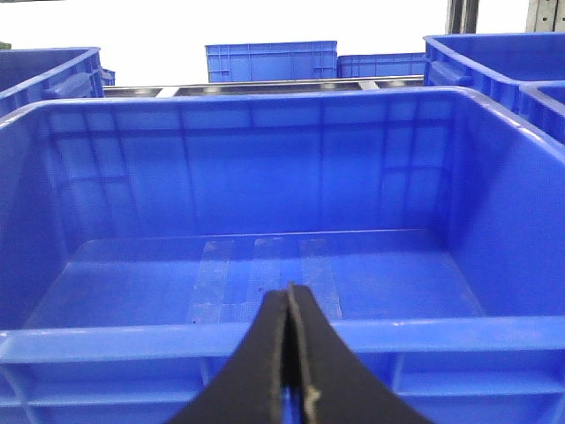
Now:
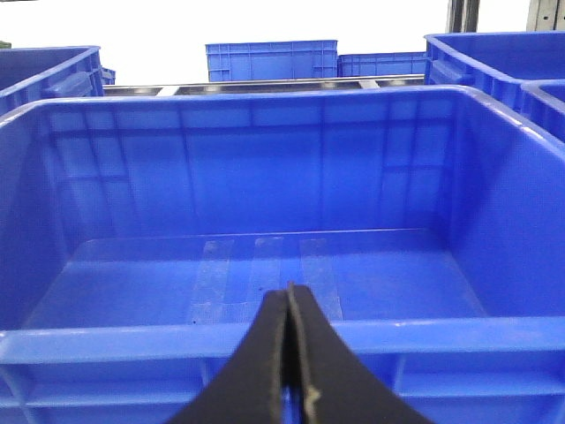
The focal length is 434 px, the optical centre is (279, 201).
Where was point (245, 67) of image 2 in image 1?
[245, 68]
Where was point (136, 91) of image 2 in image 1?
[136, 92]
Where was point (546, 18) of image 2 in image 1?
[545, 19]
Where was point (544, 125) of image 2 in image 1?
[542, 127]
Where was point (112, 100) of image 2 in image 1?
[112, 101]
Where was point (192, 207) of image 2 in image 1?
[191, 207]
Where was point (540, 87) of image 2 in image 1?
[539, 89]
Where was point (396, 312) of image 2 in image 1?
[396, 312]
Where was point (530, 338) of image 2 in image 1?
[527, 338]
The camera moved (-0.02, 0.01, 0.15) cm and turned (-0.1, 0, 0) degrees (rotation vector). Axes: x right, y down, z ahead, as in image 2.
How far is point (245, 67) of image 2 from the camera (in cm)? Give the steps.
Same point in image 1: (245, 68)
Lens distortion: small
Without the rotation = (245, 68) rotated by (0.1, 0, 0) degrees = (245, 67)
Disparity in x = 245 - 245 = 0 px, too small to triangulate
Depth by eye ≈ 145.8 cm
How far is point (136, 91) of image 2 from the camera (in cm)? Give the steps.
Same point in image 1: (136, 92)
Lens distortion: small
Without the rotation = (136, 92) rotated by (0.1, 0, 0) degrees = (136, 91)
Disparity in x = 136 - 136 = 0 px, too small to triangulate
Depth by eye ≈ 110.0 cm
